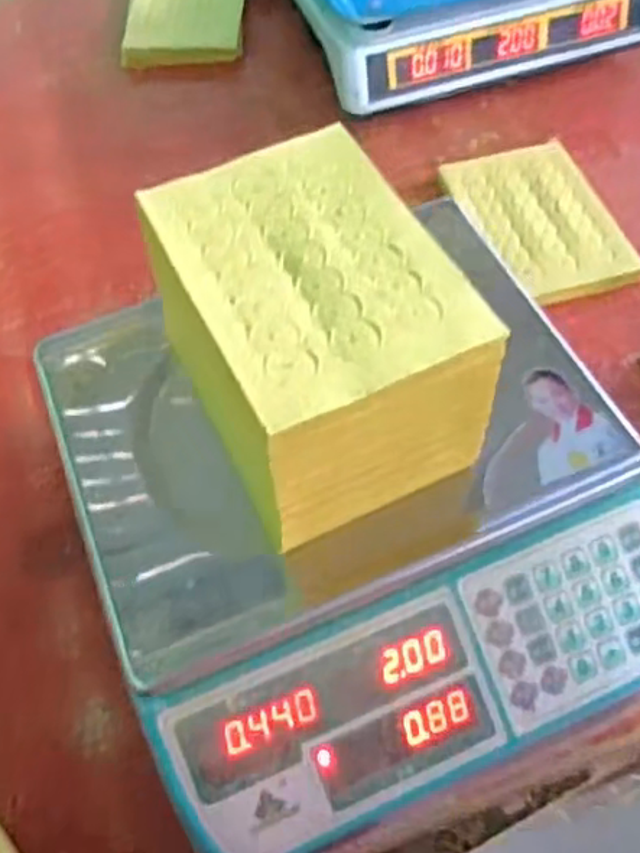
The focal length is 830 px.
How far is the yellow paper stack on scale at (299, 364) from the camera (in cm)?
43.7
